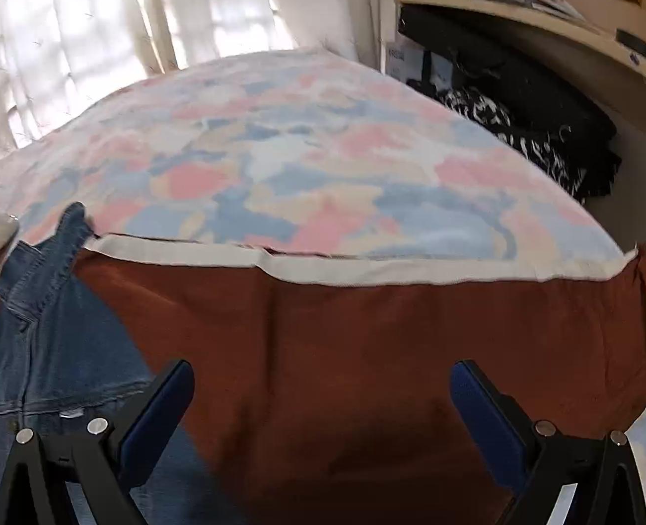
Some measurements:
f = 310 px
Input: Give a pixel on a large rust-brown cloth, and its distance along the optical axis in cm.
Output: (369, 351), 18.0 cm
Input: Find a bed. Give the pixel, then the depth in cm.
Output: (295, 158), 36.4 cm
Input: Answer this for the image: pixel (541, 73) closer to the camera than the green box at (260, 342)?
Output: Not in the image
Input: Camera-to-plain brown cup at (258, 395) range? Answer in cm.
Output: No plain brown cup visible
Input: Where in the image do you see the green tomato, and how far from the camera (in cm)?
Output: No green tomato in this image
